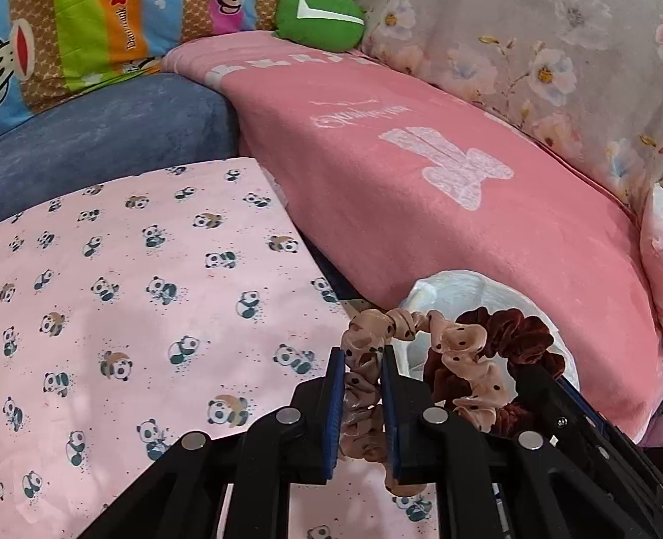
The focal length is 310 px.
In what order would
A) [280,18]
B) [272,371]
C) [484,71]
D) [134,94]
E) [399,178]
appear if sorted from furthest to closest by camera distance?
[280,18] > [484,71] > [134,94] > [399,178] > [272,371]

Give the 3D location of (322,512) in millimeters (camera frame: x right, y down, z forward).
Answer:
(-12, 187, 189)

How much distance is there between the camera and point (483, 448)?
58 mm

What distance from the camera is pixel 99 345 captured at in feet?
0.76

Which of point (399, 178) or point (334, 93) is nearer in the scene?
point (399, 178)

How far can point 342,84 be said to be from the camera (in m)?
0.68

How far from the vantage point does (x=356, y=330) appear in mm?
124

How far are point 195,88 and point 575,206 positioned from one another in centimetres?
98.2

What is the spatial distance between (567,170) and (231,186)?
2.952ft

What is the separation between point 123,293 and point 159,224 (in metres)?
0.10

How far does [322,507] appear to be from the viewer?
0.19 meters

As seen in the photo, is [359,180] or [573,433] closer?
[573,433]

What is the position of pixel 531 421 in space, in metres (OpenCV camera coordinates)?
(0.094, 0.073, 0.114)

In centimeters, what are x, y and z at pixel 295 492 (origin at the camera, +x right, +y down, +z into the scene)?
(-3.2, 17.1, 19.7)

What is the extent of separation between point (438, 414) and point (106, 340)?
0.30m

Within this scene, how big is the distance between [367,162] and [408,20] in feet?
2.66

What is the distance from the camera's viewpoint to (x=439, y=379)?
0.11m

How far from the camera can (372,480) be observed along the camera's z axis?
0.693ft

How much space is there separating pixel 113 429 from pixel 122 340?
0.283 feet

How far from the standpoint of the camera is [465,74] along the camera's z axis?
0.82 meters

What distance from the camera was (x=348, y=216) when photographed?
531 millimetres

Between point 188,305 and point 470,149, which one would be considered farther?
point 470,149

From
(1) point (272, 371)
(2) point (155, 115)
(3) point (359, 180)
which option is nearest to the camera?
(1) point (272, 371)
